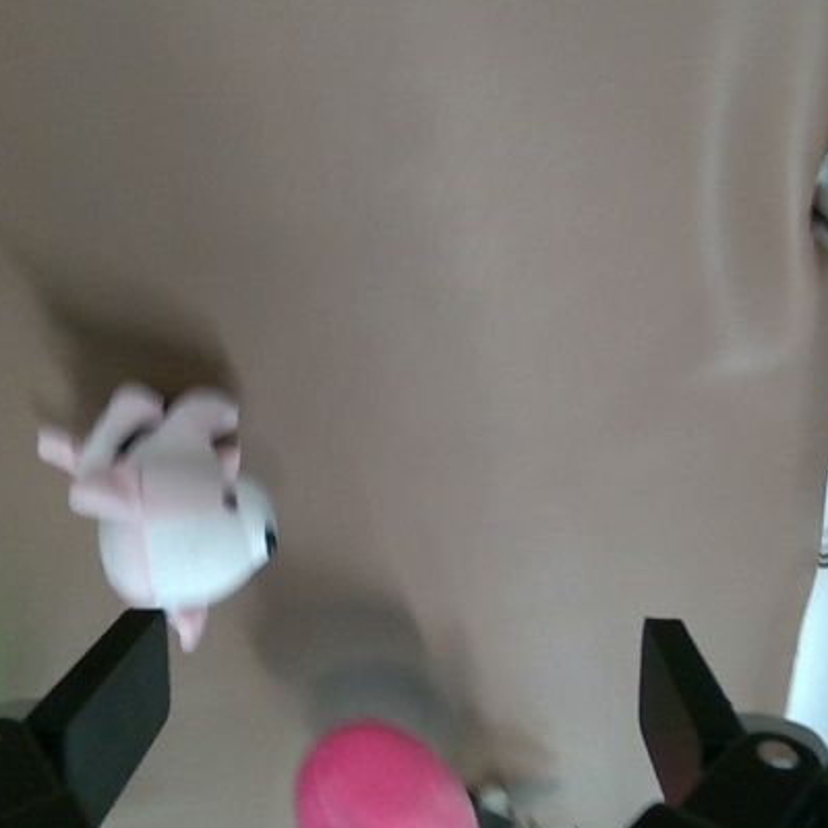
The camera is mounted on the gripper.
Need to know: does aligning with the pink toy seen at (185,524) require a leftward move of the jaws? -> Yes.
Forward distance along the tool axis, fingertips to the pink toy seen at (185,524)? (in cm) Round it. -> 33
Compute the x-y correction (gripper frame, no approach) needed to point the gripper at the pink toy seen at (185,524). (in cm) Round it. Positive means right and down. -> [-16, 7]
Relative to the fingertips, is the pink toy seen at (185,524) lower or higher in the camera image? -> Higher.
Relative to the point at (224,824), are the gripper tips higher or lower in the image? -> Higher.
